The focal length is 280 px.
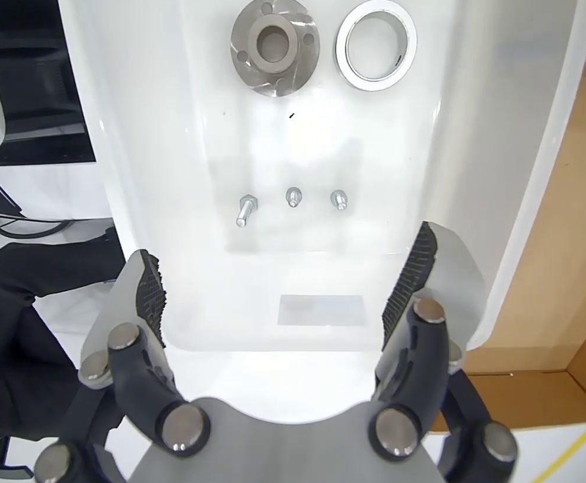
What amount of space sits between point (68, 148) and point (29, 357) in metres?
0.59

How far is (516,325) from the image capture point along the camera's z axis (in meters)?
0.28

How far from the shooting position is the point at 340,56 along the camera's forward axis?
17.1 centimetres

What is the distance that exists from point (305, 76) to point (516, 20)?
117 millimetres

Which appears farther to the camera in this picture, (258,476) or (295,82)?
(295,82)

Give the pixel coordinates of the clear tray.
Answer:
(126, 114)

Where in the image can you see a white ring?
[377,44]

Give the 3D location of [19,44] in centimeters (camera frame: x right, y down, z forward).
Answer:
(-50.0, -36.1, 46.9)

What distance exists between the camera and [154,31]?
0.574 feet

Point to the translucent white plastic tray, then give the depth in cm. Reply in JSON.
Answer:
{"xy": [308, 148], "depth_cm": 20.9}

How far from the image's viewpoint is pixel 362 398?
35.0 cm

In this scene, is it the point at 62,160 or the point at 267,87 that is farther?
the point at 62,160

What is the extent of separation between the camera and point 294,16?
165 millimetres

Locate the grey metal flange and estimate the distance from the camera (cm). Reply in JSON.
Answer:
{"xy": [274, 53], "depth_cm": 16.5}

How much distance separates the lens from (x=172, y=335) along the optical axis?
0.17 m

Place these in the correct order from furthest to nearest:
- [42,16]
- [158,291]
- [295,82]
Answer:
[42,16] → [295,82] → [158,291]

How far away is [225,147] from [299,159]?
0.06m

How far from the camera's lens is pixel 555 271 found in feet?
0.83

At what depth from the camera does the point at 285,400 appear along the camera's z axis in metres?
0.36

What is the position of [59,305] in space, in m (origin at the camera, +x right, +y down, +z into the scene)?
(-0.986, 0.269, 1.153)

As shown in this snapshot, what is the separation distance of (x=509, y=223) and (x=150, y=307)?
0.548 ft
